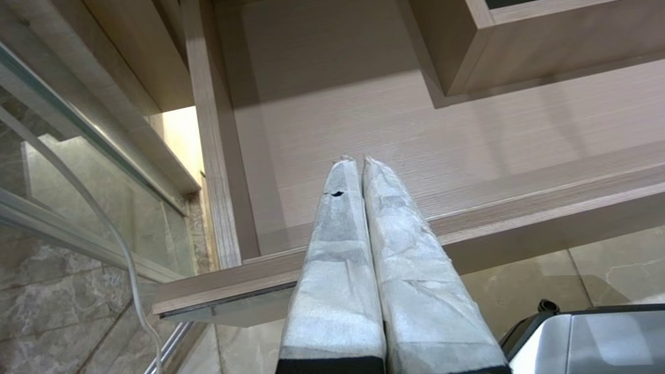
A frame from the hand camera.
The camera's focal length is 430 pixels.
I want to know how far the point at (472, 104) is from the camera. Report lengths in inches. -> 19.4 in
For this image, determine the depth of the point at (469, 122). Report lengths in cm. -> 48.7 cm
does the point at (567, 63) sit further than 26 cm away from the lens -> yes
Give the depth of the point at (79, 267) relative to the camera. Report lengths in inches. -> 24.1 in
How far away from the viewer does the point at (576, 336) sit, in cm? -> 41.9 cm
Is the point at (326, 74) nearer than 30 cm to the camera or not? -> no
